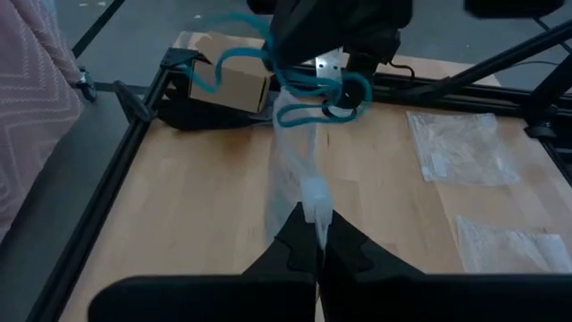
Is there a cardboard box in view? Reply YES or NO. YES
